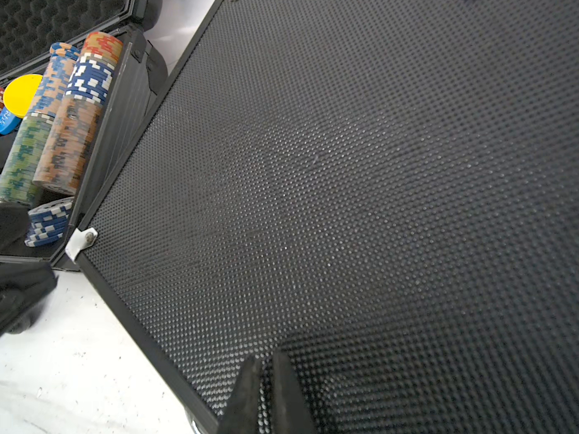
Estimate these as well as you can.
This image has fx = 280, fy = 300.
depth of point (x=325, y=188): 11.3 centimetres
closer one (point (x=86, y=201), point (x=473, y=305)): Point (x=473, y=305)
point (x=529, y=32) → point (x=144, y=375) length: 25.4 centimetres
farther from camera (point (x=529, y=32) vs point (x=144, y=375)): Point (x=144, y=375)
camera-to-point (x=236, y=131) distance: 14.1 centimetres
